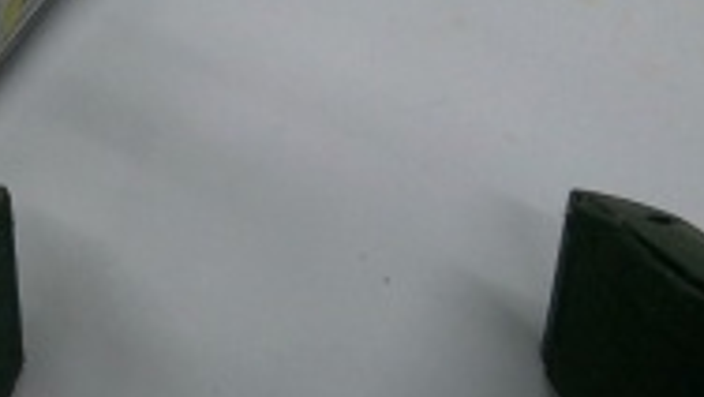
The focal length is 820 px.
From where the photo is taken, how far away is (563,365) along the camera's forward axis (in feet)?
0.350

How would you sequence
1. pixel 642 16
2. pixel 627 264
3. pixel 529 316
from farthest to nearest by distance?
pixel 642 16
pixel 529 316
pixel 627 264

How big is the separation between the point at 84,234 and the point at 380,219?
0.137 ft

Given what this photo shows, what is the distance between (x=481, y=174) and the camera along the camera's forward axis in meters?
0.123

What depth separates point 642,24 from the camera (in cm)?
14.2

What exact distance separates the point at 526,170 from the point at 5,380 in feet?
0.257

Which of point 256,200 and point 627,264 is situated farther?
point 256,200

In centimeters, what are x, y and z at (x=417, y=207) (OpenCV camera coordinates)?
(0.9, 0.1, 11.9)

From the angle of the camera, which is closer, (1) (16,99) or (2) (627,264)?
(2) (627,264)

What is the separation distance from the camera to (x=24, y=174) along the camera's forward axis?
0.112 meters

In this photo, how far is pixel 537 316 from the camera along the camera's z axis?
114mm

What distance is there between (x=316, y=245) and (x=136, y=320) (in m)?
0.027

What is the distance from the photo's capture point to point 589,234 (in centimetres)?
9.0

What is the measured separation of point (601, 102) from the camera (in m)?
0.133

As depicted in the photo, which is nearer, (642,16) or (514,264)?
(514,264)

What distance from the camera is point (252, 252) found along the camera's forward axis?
11.2cm

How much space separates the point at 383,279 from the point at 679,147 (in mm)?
51

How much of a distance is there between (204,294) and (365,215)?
0.084 ft

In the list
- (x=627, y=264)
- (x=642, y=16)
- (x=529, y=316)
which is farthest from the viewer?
(x=642, y=16)

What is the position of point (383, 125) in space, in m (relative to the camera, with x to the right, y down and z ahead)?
(0.004, -0.011, 0.125)

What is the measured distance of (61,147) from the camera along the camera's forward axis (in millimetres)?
115

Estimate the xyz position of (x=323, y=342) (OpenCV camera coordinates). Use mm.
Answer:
(-4, 19, 107)

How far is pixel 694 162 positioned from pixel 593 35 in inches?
1.01
